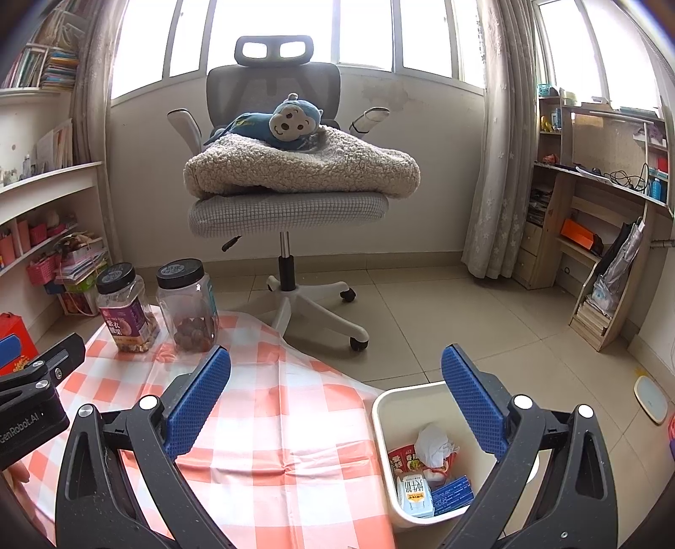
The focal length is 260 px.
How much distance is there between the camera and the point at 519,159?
3.124 feet

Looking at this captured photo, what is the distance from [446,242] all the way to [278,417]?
138.6cm

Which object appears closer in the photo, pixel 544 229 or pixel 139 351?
pixel 139 351

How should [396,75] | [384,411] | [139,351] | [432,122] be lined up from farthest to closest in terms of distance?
[432,122], [396,75], [139,351], [384,411]

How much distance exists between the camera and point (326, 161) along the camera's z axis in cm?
51.2

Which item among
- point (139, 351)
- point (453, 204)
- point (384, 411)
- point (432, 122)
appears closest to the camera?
point (384, 411)

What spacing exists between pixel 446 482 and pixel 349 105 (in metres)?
1.43

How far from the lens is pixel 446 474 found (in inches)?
14.18

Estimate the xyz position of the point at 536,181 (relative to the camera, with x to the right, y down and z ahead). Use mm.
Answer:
(1163, -551, 1111)

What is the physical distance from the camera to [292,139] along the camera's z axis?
0.54m

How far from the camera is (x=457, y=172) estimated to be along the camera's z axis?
1.26 metres

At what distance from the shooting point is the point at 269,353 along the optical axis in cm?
44.3

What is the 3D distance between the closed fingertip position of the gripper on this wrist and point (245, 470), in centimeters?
26.2

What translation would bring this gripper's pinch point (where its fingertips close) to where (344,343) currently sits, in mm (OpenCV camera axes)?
(24, 194, 738)

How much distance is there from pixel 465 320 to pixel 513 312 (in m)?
0.30

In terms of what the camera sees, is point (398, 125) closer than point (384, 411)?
No

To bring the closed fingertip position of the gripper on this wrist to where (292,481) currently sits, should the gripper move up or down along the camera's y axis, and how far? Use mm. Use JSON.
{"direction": "down", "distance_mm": 209}

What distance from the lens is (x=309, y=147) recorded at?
23.45 inches

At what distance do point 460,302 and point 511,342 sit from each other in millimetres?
325

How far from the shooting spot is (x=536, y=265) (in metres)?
1.15

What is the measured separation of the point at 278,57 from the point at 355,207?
0.79 m

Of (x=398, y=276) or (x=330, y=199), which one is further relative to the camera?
(x=398, y=276)

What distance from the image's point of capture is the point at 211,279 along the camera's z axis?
50.52 inches

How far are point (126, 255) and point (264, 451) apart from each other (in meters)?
1.46

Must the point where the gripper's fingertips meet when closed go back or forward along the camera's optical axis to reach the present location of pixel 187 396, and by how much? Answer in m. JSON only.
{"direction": "back", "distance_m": 0.058}

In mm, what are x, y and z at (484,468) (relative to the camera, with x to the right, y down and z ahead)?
(272, 355, 321)

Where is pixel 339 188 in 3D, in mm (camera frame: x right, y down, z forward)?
(5, -189, 544)
